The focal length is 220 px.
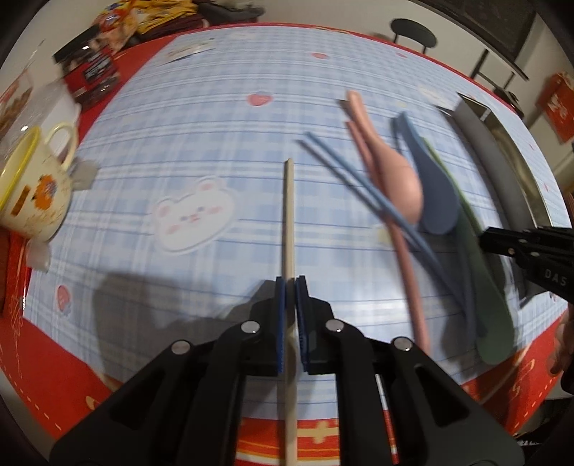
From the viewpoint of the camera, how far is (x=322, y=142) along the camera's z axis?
0.166 metres

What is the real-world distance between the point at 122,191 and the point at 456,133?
15.30 inches

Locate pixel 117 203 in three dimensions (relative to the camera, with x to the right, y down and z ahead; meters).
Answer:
(-0.145, -0.024, 0.147)

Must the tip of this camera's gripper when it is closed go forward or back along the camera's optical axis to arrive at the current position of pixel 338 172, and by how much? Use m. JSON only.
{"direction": "forward", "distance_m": 0.035}

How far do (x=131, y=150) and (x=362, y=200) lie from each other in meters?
0.219

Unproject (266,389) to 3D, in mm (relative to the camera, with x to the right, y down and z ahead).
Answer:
(-12, 94, 106)

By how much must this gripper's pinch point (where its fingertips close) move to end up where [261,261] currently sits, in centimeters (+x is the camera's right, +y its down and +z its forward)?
(-1.6, -1.5, 0.6)

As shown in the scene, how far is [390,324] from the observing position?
12.3 cm

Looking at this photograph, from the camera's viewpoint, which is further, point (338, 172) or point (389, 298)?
point (338, 172)

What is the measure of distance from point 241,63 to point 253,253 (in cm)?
26.5

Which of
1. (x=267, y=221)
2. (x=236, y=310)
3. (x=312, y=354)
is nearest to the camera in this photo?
(x=312, y=354)

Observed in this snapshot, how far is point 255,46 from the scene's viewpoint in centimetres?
26.5

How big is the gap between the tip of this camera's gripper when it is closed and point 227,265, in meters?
0.039

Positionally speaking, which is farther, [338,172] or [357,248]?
[338,172]

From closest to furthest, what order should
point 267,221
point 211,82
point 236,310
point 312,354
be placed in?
point 312,354 < point 236,310 < point 267,221 < point 211,82

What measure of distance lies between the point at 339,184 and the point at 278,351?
0.127 meters

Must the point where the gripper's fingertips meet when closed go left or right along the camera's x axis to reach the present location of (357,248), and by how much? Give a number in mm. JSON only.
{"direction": "right", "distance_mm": 47}

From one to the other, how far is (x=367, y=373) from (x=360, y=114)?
0.691 ft

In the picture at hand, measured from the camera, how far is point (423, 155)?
0.525 ft

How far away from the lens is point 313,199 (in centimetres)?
15.5

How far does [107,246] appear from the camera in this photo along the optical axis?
0.434 feet

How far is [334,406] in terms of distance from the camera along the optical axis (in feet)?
0.334

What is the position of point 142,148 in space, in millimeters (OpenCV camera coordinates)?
(-140, -80, 170)

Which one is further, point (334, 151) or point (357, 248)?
point (334, 151)

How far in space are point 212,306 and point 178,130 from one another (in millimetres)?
164

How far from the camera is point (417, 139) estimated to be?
16.8cm

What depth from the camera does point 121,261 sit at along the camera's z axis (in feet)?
0.423
